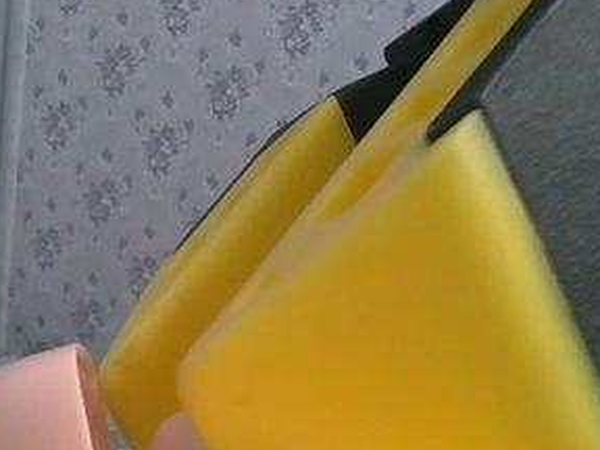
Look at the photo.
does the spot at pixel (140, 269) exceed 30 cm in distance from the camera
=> yes
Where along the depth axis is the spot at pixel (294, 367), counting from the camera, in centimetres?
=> The depth of the spot at pixel (294, 367) is 7.7 cm.
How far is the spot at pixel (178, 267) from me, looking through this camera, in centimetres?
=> The z-distance from the camera to the spot at pixel (178, 267) is 13.0 cm.
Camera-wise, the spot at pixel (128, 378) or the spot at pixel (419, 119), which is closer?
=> Between the spot at pixel (419, 119) and the spot at pixel (128, 378), the nearer to the camera turns out to be the spot at pixel (419, 119).
